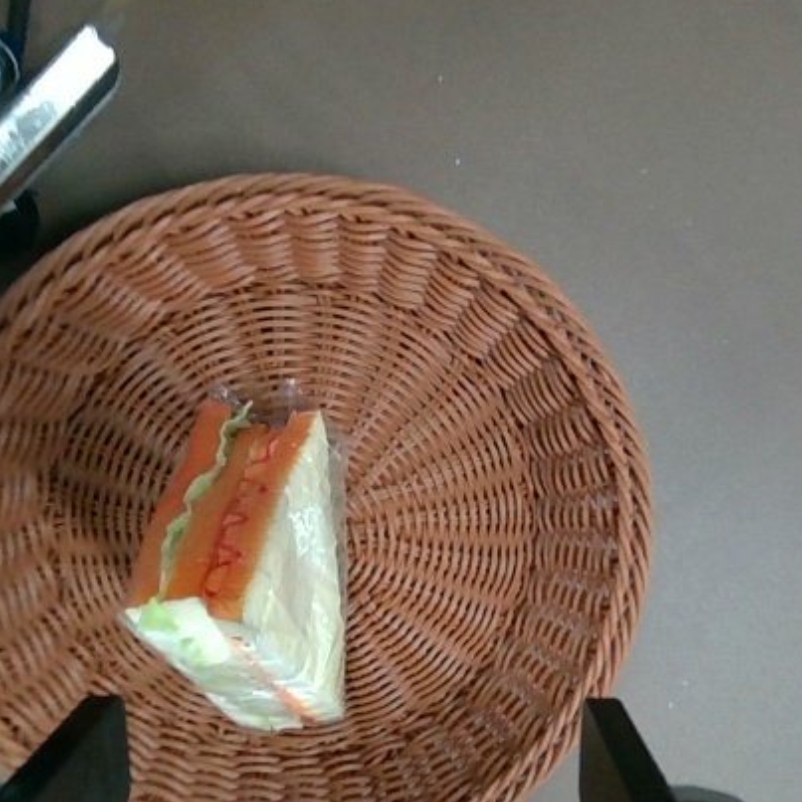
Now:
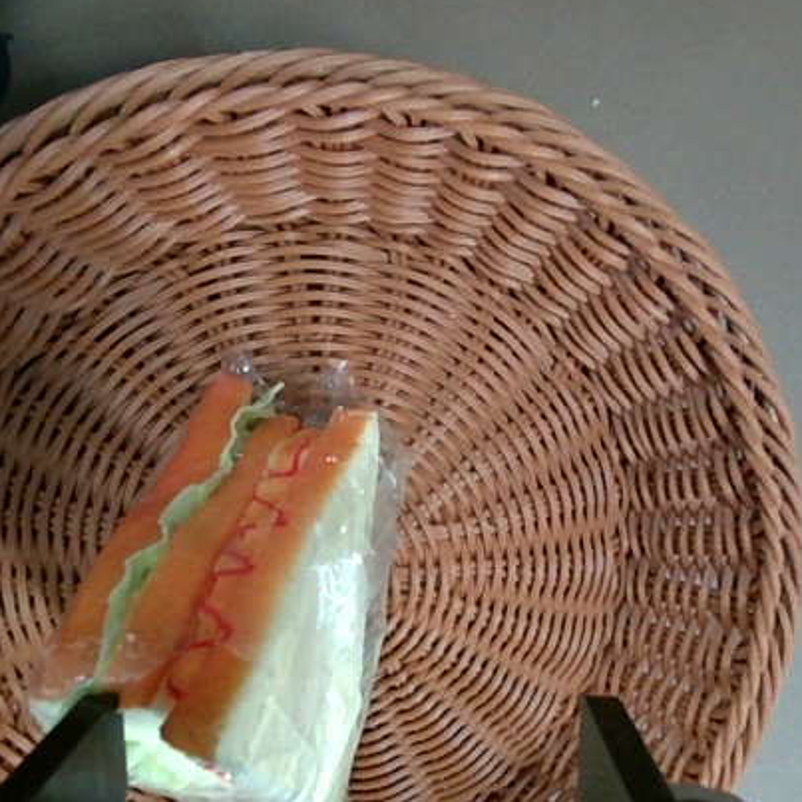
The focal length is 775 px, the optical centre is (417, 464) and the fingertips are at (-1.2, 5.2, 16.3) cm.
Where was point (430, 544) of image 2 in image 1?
[377, 503]
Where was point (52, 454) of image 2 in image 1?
[100, 473]
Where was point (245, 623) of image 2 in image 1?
[248, 548]
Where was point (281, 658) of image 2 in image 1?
[273, 567]
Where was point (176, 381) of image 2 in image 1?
[178, 410]
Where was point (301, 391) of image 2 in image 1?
[266, 404]
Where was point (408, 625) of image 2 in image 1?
[370, 566]
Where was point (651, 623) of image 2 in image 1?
[558, 544]
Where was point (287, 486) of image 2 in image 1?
[264, 468]
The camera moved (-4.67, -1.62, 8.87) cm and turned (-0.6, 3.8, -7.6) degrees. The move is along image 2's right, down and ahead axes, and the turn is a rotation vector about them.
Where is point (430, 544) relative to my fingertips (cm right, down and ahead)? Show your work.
Same point in image 1: (377, 503)
Lens distortion: small
Corrected for the turn = (377, 503) rotated by (0.6, -3.8, 7.6) degrees = (321, 486)
Parallax in x = 321 − 430 = -109 px
Pixels from centre = 321 − 417 = -96 px
Depth = (focal length × move right − pixels from centre × move ahead) ÷ parallax = (775 × (-4.67) − (-96) × 8.87) ÷ (-109) = (-3619.25 − (-851.52)) ÷ (-109) = -2767.73 ÷ (-109) = 25.4 cm
Right of the camera = (x − centre x) × depth ÷ focal length = (430 − 417) × 25.4 ÷ 775 = 0.4 cm
Down from the camera = (y − centre y) × depth ÷ focal length = (544 − 464) × 25.4 ÷ 775 = 2.6 cm
From the fingertips = (right, down, depth) − fingertips = (0.4, 2.6, 25.4) − (-1.2, 5.2, 16.3) = (1.6, -2.6, 9.1) cm
Between the fingers? no
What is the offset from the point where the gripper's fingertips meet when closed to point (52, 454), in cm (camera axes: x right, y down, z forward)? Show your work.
Same point in image 1: (100, 473)
Lens distortion: small
Corrected for the turn = (100, 473) rotated by (0.6, -3.8, 7.6) degrees = (41, 418)
Parallax in y = 418 − 454 = -36 px
Pixels from centre = 418 − 464 = -46 px
Depth = (focal length × move down − pixels from centre × move ahead) ÷ parallax = (775 × (-1.62) − (-46) × 8.87) ÷ (-36) = (-1255.5 − (-408.02)) ÷ (-36) = -847.48 ÷ (-36) = 23.5 cm
Right of the camera = (x − centre x) × depth ÷ focal length = (52 − 417) × 23.5 ÷ 775 = -11.1 cm
Down from the camera = (y − centre y) × depth ÷ focal length = (454 − 464) × 23.5 ÷ 775 = -0.3 cm
From the fingertips = (right, down, depth) − fingertips = (-11.1, -0.3, 23.5) − (-1.2, 5.2, 16.3) = (-9.9, -5.5, 7.2) cm
Between the fingers? no
